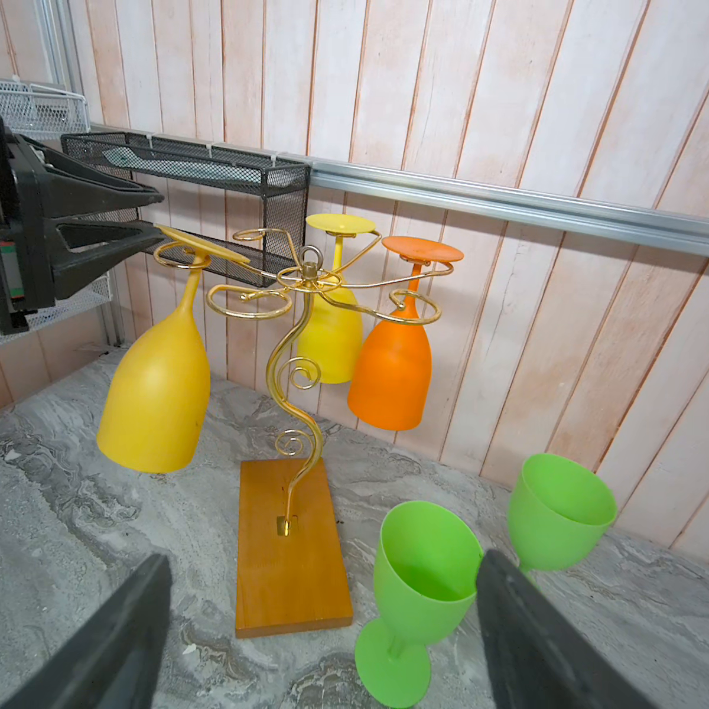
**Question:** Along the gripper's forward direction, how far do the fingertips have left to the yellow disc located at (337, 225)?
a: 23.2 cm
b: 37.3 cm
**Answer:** b: 37.3 cm

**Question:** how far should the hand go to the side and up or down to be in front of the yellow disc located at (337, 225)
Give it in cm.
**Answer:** right by 1.0 cm / up by 1.0 cm

